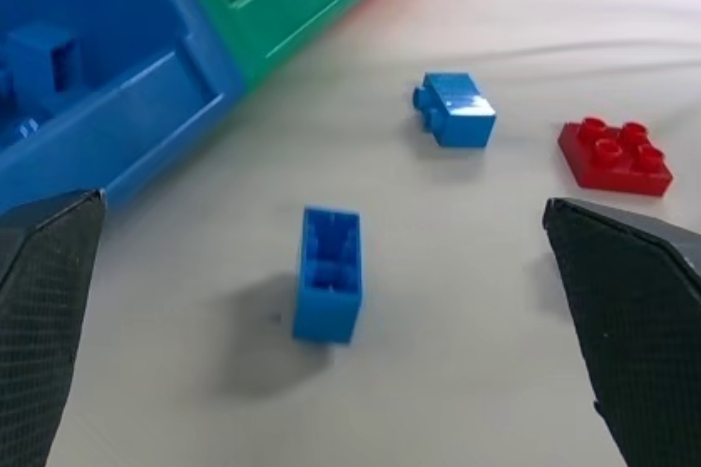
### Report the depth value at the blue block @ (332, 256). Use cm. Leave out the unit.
18

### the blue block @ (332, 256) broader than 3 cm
No.

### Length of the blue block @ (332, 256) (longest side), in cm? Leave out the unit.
4

